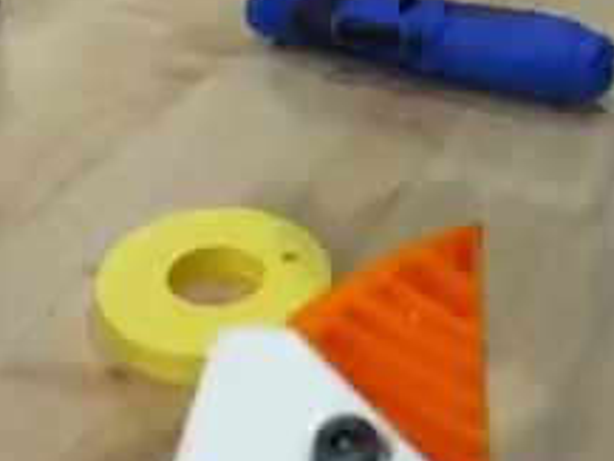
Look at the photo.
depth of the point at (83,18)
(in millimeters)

625 mm

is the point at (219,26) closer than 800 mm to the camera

yes

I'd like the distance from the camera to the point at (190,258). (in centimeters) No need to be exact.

43 cm

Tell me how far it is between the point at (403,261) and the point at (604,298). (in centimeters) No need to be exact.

27 cm

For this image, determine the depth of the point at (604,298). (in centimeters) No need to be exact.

42 cm

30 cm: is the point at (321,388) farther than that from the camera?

no

